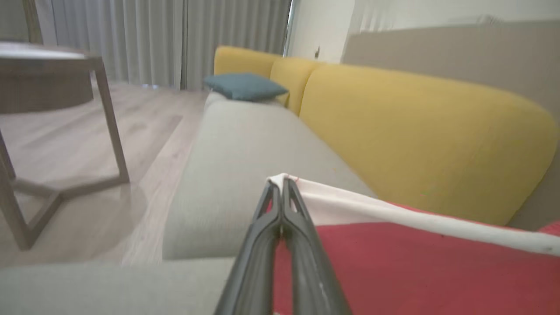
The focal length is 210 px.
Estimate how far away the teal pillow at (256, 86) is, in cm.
155.4
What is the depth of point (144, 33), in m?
2.80
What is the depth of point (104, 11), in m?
2.60
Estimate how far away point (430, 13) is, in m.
1.17
